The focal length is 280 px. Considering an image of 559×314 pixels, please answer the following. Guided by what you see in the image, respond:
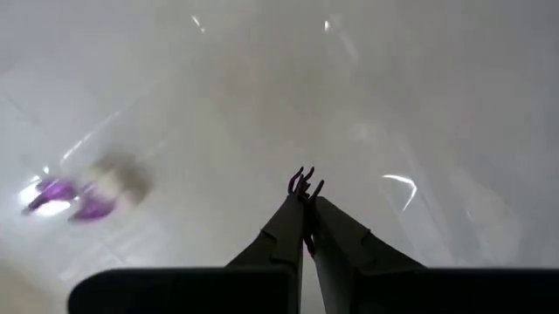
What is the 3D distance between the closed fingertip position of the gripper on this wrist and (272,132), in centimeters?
6.1

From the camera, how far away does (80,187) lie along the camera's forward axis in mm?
176

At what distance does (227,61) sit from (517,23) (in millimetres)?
140

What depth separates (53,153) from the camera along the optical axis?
16.6 cm

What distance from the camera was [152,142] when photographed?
0.531ft

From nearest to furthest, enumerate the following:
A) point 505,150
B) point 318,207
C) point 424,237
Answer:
point 318,207 < point 505,150 < point 424,237

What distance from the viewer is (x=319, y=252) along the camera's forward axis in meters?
0.088

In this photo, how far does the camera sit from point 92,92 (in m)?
0.150

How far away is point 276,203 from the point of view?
178 millimetres

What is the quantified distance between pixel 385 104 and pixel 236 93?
79 millimetres

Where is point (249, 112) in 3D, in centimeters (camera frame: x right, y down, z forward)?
(-1.8, -2.6, 15.3)

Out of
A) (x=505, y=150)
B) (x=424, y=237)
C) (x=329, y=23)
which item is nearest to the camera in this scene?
(x=329, y=23)

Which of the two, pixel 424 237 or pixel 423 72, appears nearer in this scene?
pixel 423 72

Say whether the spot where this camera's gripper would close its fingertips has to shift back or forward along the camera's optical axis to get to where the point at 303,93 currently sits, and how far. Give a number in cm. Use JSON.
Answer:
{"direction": "forward", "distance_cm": 3.9}

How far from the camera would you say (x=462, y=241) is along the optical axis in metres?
0.187

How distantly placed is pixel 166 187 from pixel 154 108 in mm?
49

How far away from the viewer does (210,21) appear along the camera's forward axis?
0.134m

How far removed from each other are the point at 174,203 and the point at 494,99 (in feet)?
0.632

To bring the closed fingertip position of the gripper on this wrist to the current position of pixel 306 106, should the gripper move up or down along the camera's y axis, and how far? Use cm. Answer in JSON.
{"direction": "up", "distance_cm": 4.7}

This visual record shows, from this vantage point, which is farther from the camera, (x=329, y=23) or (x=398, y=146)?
(x=398, y=146)

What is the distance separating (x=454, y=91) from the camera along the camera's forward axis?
14.6 centimetres

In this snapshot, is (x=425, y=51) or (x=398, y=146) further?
(x=398, y=146)

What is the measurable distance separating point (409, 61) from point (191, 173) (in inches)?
5.28

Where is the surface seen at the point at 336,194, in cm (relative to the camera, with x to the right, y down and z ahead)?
(3.3, 2.1, 17.4)

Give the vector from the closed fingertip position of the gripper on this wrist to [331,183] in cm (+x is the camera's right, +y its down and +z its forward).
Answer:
(2.0, -0.5, 6.1)

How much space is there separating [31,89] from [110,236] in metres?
0.101

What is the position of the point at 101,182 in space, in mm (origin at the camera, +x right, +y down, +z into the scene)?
(-111, 14, 173)
